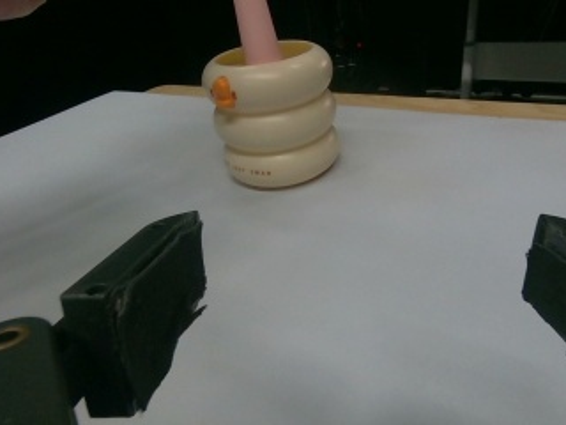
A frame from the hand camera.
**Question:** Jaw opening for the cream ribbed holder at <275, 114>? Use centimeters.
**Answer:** Approximately 9.6cm.

